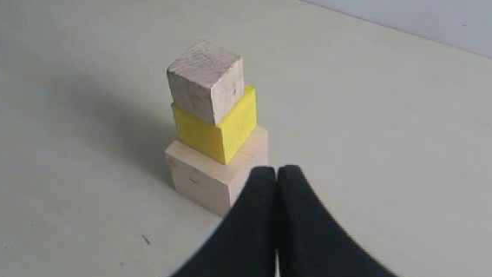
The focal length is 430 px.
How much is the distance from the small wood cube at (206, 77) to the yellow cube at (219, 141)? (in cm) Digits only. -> 7.3
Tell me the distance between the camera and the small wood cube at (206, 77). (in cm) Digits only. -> 37.0
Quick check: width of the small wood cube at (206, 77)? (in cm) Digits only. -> 7.0
